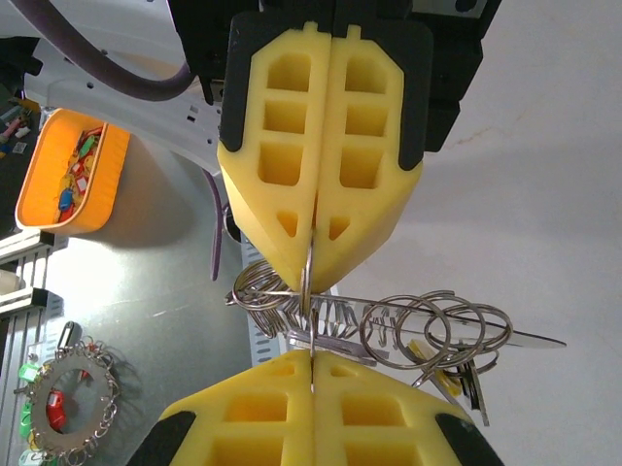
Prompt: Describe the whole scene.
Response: Yellow gripper fingers with black parts reach in from the top and bottom of the view, meeting around thin metal rings near a bunch of silvery metal rings and pieces. On the left, a grey metallic surface holds an orange bin of small colourful items and a round ring hung with small red and green pieces. The right side is a plain pale surface.

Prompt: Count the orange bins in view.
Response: There is one orange bin.

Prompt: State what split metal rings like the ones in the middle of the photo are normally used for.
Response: They are normally used for holding keys or tags together.

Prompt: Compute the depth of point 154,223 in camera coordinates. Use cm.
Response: 61.5 centimeters

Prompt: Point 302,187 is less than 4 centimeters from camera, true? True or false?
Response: false

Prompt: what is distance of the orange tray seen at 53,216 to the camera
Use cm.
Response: 68.0 centimeters

